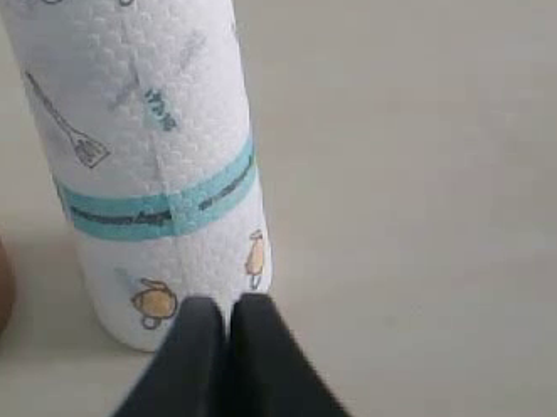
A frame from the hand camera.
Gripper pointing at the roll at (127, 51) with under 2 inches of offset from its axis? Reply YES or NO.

YES

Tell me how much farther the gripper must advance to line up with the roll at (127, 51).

Estimated 0.160 metres.

